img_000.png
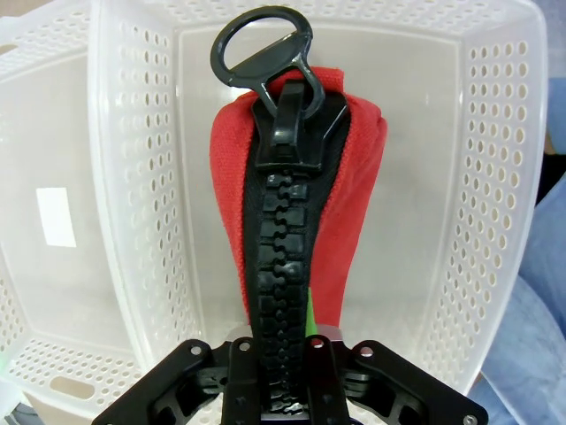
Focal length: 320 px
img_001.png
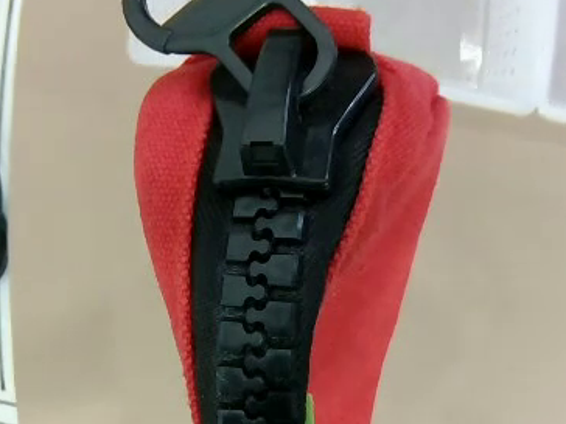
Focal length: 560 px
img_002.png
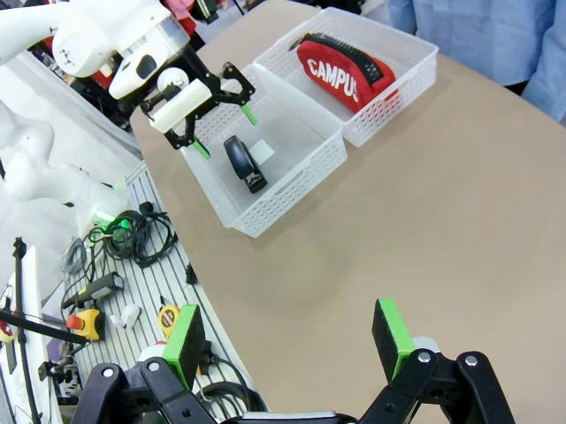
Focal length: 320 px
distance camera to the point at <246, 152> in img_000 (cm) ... 9.6
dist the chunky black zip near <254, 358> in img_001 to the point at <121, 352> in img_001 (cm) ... 33.0
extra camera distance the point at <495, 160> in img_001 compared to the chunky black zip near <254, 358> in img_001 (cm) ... 26.6
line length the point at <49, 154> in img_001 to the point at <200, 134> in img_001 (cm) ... 30.7
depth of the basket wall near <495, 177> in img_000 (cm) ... 15.3
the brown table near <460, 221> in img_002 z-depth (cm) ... 37.3
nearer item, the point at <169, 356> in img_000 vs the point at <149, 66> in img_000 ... point at <169, 356> in img_000
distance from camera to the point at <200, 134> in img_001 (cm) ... 9.8
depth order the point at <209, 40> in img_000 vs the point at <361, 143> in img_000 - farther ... point at <209, 40> in img_000
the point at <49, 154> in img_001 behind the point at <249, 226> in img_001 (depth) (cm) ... 27.7
